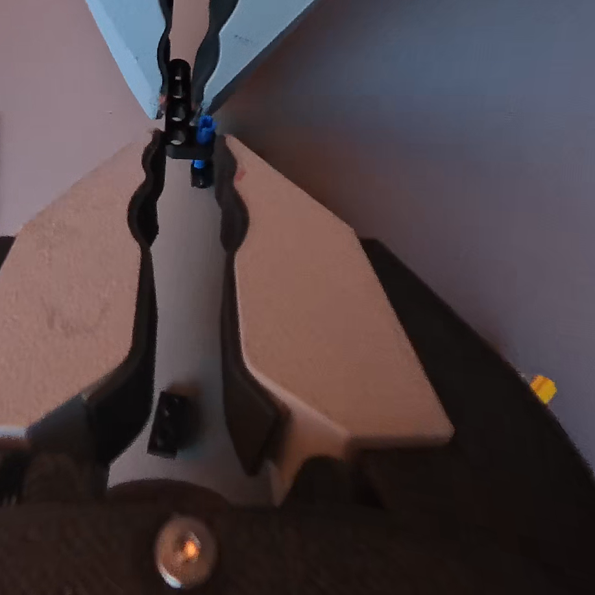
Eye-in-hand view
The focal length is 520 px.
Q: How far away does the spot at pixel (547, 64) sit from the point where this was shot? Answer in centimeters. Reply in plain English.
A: Along the camera's viewing axis, the spot at pixel (547, 64) is 20.5 centimeters out.
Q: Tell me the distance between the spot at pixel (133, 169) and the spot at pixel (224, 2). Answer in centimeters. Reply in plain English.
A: The spot at pixel (224, 2) lies at a distance from the spot at pixel (133, 169) of about 5.0 centimeters.
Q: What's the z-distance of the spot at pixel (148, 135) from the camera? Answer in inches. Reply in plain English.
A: The spot at pixel (148, 135) is at a depth of 4.6 inches.
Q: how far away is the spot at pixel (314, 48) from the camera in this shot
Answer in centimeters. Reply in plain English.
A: The camera sees the spot at pixel (314, 48) at a depth of 18.6 centimeters.
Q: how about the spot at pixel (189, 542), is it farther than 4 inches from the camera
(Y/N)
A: N
